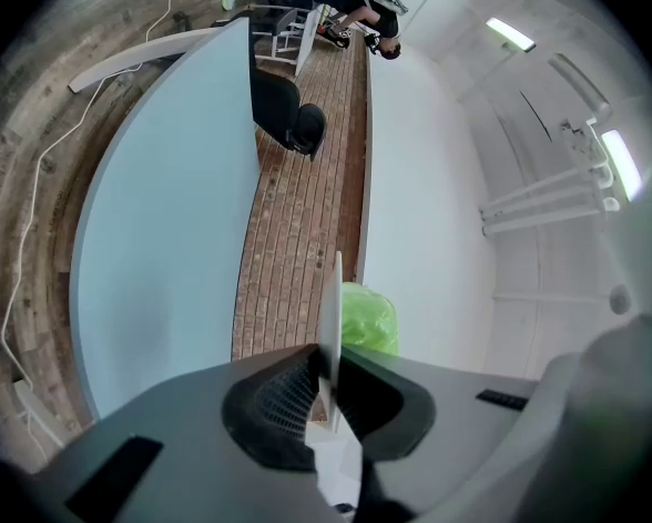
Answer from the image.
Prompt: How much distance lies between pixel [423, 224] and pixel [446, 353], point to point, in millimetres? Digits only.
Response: 998

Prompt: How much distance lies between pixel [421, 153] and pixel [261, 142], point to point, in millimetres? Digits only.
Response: 1215

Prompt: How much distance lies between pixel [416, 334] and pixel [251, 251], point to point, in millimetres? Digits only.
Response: 1122

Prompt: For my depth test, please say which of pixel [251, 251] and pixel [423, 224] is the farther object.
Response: pixel [423, 224]

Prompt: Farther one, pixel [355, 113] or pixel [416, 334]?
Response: pixel [355, 113]

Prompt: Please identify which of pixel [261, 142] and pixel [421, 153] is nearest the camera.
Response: pixel [261, 142]

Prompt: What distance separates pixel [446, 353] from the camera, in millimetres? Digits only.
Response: 1032

